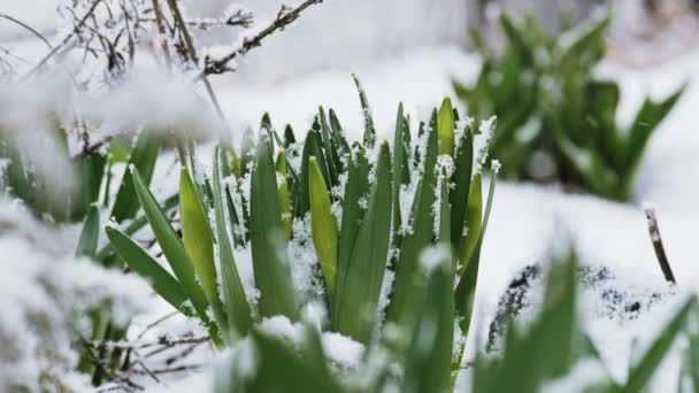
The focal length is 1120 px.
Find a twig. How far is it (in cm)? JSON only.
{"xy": [659, 244], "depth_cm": 67.4}
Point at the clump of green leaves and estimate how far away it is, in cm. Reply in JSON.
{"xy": [335, 240], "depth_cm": 63.5}
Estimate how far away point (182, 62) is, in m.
0.77
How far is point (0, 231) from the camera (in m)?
0.56
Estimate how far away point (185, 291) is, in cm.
65.3
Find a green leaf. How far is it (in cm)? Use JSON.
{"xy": [417, 231], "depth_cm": 61.0}
